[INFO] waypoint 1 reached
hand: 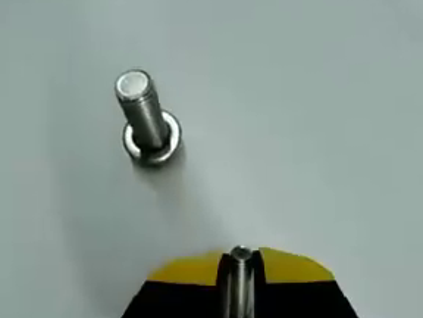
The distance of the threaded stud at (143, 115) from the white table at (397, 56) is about 8.7 inches.
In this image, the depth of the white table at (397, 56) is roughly 8.9 inches.
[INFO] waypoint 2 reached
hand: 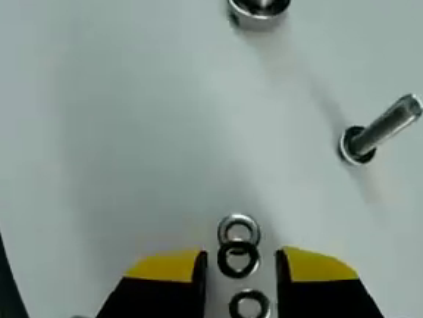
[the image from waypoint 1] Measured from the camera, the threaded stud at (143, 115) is 5.8 inches away.
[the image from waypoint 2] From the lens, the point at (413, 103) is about 3.4 inches away.
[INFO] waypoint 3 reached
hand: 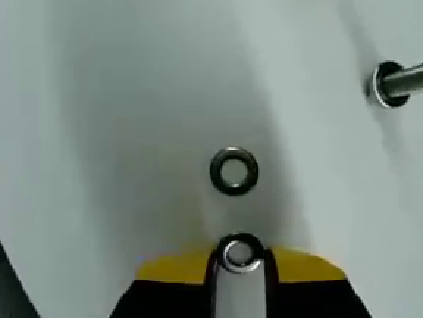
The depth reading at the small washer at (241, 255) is 5.0 inches.
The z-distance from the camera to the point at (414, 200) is 4.8 inches.
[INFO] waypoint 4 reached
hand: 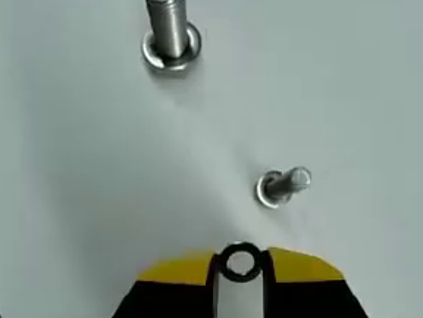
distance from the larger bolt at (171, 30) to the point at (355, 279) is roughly 7.0 inches
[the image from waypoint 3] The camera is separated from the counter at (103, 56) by 4.8 inches.
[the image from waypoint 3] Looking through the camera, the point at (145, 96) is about 4.8 inches away.
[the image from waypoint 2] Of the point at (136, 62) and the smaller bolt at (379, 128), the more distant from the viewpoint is the point at (136, 62).
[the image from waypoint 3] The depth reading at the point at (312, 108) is 4.7 inches.
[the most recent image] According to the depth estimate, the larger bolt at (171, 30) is 5.8 inches from the camera.
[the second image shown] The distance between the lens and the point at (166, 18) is 6.7 inches.
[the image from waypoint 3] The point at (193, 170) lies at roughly 4.9 inches from the camera.
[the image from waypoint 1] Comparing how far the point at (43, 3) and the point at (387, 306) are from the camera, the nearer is the point at (387, 306).
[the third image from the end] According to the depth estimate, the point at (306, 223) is 5.5 inches from the camera.
